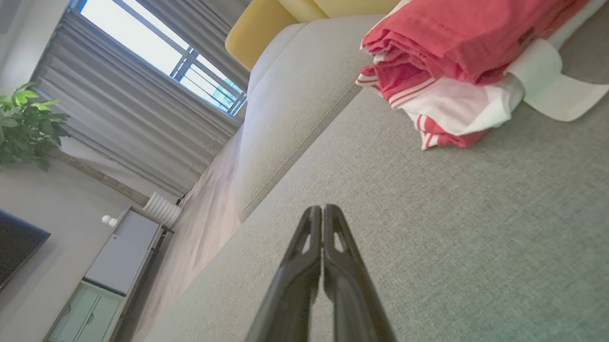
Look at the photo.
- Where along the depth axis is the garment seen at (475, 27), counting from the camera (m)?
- 0.16 meters
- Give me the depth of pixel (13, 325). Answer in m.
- 1.88 meters
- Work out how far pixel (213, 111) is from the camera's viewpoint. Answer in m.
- 3.68 meters
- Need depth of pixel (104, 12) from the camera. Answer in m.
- 3.33 meters
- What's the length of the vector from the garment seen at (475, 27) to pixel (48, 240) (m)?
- 3.27 meters
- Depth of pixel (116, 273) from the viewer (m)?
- 2.27 meters
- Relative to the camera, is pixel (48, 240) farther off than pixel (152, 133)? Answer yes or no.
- no
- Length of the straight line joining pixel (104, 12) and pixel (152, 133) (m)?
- 1.34 meters
